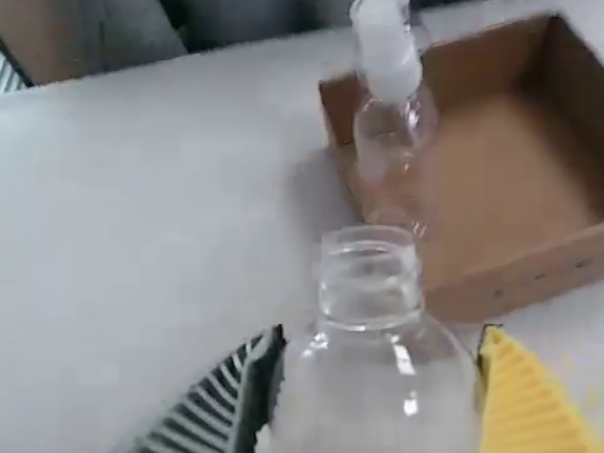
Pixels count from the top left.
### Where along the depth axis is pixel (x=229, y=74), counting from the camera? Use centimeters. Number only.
42.0

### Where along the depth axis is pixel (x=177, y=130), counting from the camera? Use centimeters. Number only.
39.9

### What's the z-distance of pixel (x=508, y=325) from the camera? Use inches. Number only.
10.8

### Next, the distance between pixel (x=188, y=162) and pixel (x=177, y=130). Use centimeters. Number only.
3.2

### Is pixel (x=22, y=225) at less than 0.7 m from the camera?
Yes

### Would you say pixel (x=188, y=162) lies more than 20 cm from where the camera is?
Yes

